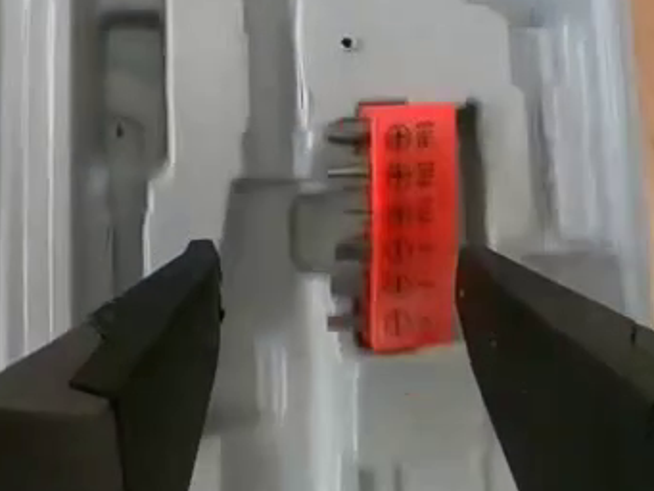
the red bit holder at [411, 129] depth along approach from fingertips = 2.2 cm
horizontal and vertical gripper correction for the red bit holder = right 1.5 cm and up 1.9 cm
